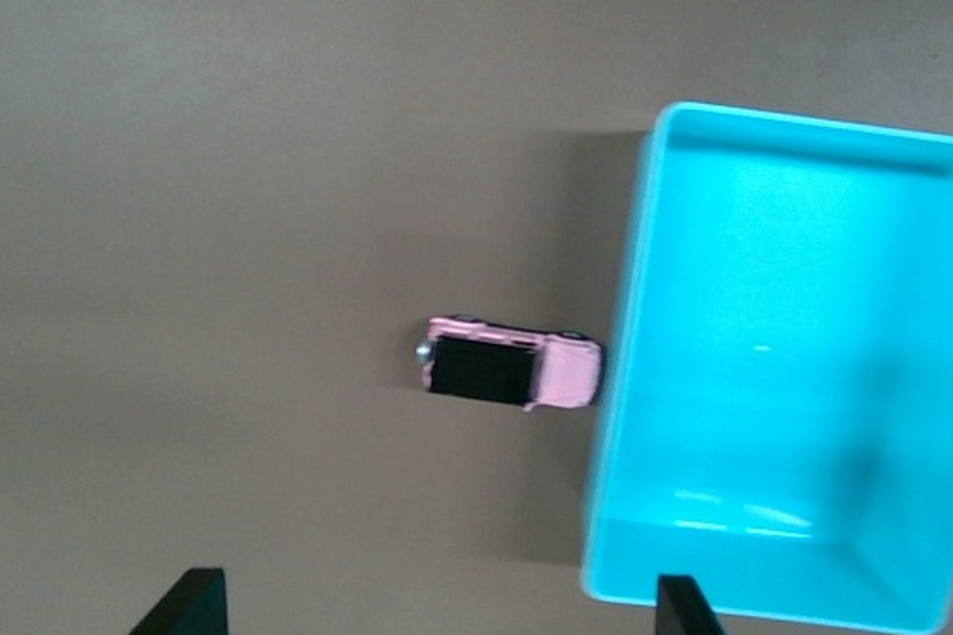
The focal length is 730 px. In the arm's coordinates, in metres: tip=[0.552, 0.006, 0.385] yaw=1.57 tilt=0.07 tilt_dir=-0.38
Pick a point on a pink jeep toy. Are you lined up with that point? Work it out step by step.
Pink jeep toy: pixel (505, 367)
Spot straight below the gripper: (489, 308)
Error right in the picture ≈ 0.012 m
Error up in the picture ≈ -0.034 m
Picture right, in the arm's axes = (cos(yaw), sin(yaw)) = (cos(1.57), sin(1.57)) = (0.001, 1.000)
Picture up, in the arm's axes = (-sin(yaw), cos(yaw)) = (-1.000, 0.001)
Move = error right × picture right + error up × picture up = 0.012 × (0.001, 1.000) + (-0.034) × (-1.000, 0.001) = (0.034, 0.012) m
Goal = tip + move = (0.552, 0.006) + (0.034, 0.012) = (0.586, 0.018) m
Length of the move = √(0.034² + 0.012²) = 0.036 m
Lined up (within 0.02 m)? 0.036 ≥ 0.02, so no
